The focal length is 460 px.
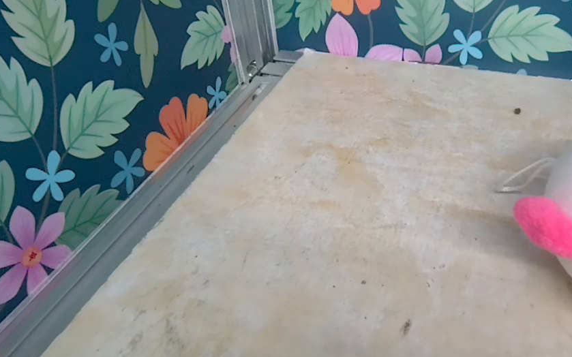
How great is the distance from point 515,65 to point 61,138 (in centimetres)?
37.4

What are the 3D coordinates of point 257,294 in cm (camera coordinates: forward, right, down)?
(24.4, -1.3, 5.7)

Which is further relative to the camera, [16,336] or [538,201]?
[16,336]

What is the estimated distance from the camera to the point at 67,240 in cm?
35.3

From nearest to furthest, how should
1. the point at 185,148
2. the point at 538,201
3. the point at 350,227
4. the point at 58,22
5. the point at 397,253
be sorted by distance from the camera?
the point at 538,201
the point at 397,253
the point at 350,227
the point at 58,22
the point at 185,148

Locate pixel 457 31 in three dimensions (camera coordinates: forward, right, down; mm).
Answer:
(410, 162, -129)

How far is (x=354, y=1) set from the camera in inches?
17.53

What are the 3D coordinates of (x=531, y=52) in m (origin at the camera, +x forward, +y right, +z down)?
(0.386, 0.224, -0.108)

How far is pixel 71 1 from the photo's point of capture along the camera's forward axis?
33.6 cm

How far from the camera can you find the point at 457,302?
0.704 ft

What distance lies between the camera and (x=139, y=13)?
385 mm

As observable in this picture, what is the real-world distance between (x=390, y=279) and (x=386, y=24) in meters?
0.286

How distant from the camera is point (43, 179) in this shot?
33.4cm

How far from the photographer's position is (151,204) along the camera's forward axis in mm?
343

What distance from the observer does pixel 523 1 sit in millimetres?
369

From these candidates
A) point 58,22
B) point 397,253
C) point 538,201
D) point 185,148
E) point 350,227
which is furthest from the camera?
point 185,148

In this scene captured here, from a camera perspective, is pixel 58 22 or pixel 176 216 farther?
pixel 58 22

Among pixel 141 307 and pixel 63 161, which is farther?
pixel 63 161

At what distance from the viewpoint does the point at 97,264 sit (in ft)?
0.968

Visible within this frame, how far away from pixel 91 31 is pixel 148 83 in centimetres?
6.0

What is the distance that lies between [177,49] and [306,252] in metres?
0.241

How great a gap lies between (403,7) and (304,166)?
0.661 feet

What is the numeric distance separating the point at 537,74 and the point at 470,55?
6.4 cm
